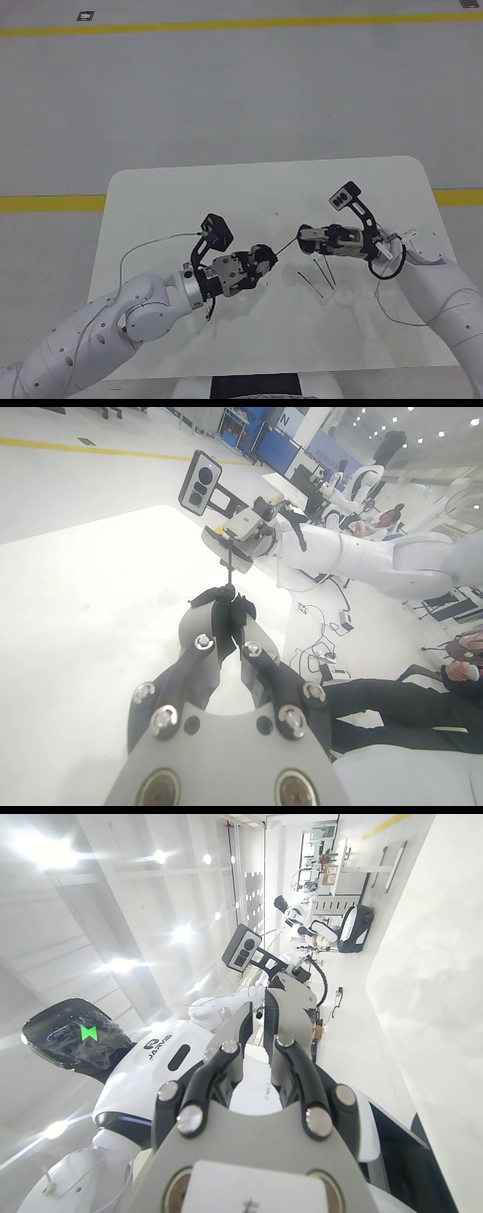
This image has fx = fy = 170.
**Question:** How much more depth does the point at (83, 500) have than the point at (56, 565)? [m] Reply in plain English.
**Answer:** By about 1.00 m.

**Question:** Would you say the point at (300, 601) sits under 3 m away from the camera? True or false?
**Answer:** true

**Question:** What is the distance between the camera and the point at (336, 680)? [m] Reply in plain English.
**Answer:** Estimated at 1.43 m.

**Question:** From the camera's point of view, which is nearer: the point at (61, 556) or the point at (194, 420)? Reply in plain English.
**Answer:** Going with the point at (61, 556).

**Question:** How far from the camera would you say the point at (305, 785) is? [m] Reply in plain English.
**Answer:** 0.05 m or so.

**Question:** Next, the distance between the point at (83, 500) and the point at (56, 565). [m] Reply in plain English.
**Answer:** ~1.50 m

